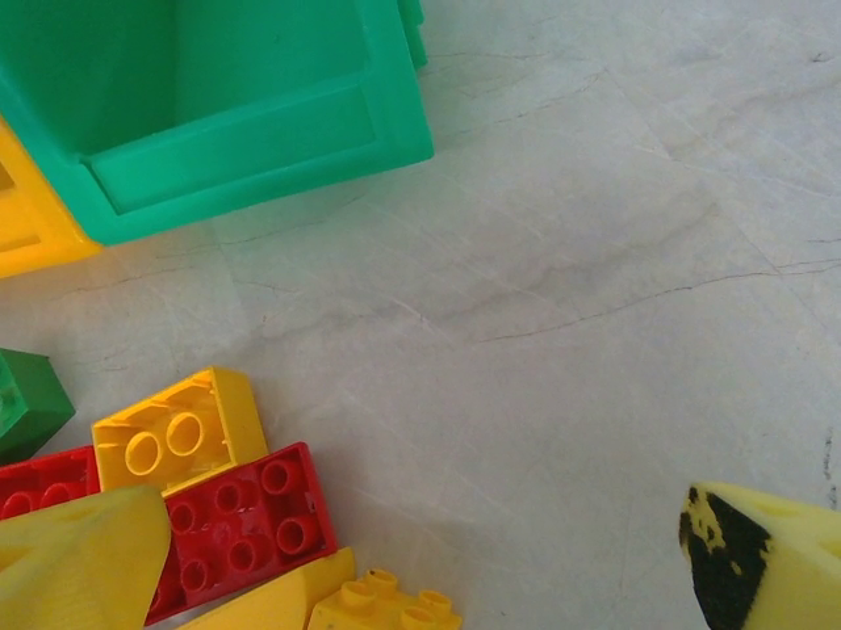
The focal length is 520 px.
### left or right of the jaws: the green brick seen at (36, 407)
left

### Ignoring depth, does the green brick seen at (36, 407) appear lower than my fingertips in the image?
no

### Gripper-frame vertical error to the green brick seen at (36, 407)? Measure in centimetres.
down: 4.0

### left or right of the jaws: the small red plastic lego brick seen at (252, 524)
left

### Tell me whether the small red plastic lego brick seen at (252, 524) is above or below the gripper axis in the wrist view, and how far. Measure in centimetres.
down: 4.6

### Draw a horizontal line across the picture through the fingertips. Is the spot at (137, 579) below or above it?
below

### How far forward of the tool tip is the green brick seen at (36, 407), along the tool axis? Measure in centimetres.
8.5

